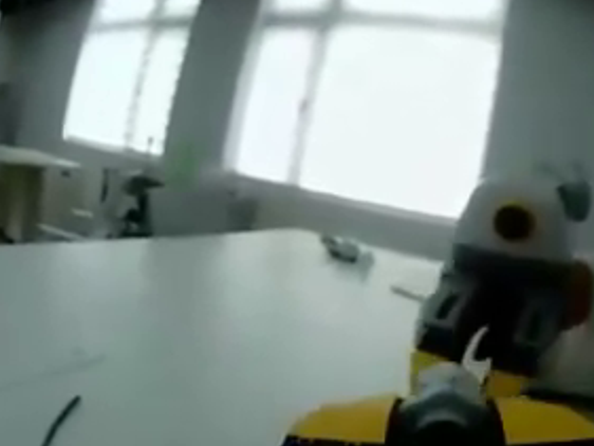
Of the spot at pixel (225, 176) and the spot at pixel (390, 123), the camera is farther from the spot at pixel (225, 176).
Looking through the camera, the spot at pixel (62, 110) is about 400 cm away.
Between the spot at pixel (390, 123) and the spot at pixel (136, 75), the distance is 225 cm.
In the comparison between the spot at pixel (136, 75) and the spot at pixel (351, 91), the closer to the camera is the spot at pixel (351, 91).
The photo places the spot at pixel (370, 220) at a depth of 255 cm.
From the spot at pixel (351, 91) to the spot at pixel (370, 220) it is 78 cm.
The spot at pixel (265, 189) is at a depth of 288 cm.
